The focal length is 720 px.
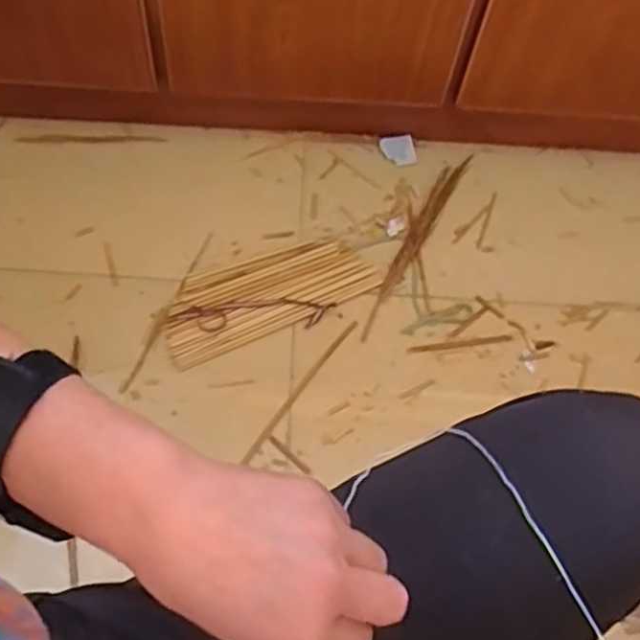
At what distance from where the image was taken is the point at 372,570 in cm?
33.5

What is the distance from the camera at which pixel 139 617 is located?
0.412 metres

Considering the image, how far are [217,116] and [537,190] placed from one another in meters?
0.453

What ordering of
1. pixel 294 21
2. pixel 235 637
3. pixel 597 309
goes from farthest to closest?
pixel 597 309 > pixel 294 21 > pixel 235 637

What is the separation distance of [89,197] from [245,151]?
22.2cm

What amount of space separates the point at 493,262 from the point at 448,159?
0.562 feet

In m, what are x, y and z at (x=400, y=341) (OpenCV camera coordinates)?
(0.097, 0.025, 0.883)

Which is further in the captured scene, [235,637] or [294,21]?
[294,21]

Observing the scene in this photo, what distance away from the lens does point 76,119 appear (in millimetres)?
972

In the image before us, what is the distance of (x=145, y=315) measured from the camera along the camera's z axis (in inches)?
33.91

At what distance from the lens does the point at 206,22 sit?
84.6 centimetres

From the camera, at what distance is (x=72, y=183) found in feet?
3.082

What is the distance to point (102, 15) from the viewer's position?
103.3 centimetres

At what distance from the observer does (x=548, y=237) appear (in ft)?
3.206

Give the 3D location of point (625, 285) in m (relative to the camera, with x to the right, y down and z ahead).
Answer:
(0.388, -0.046, 0.948)

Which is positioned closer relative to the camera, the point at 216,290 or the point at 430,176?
the point at 216,290

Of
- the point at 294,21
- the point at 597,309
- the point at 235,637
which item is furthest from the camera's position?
the point at 597,309

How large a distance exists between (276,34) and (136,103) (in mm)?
234

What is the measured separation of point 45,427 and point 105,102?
75.8 centimetres

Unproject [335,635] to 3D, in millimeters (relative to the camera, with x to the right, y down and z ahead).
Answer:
(6, 135, 314)

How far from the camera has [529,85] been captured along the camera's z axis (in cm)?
92.0

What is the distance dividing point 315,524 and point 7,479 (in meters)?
0.134
